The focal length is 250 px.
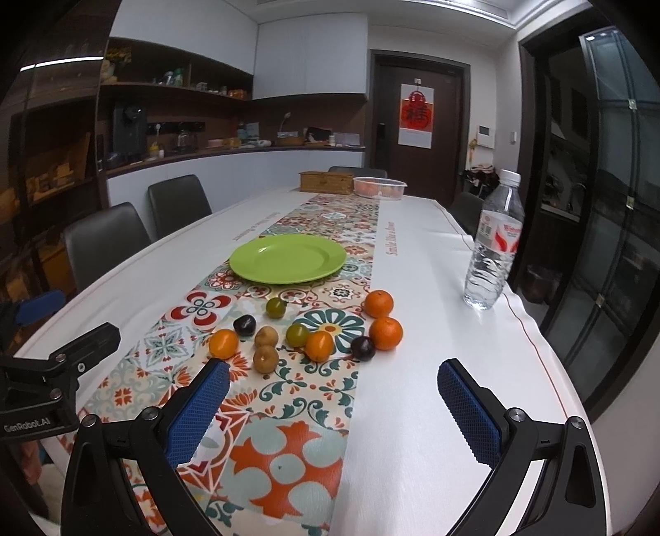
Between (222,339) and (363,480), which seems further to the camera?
(222,339)

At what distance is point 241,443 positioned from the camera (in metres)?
0.175

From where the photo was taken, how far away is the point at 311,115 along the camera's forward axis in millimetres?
2001

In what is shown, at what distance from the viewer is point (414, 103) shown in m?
1.928

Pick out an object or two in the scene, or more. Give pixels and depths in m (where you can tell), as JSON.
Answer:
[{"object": "table", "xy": [433, 371]}, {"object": "fruits", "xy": [318, 347], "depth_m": 0.257}, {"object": "ribbed plastic bottle", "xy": [493, 247], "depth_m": 0.310}, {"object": "flat round green plate", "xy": [288, 259], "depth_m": 0.477}]

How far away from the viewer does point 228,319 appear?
1.060 ft

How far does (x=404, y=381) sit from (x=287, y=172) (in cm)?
215.0

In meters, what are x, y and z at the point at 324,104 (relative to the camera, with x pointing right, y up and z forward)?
(-0.088, 1.659, 1.928)

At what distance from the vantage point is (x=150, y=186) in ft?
2.974

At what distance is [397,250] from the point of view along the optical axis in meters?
0.557

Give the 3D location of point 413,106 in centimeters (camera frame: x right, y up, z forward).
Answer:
(77.3, 172.8, 194.4)

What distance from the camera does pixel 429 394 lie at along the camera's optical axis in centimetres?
22.9

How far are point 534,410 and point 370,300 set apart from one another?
0.838 ft

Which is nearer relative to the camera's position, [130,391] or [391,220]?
[130,391]

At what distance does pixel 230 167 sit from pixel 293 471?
184.2cm

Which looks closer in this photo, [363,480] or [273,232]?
[363,480]

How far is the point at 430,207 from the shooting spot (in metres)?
1.046

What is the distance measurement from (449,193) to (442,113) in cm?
84.2
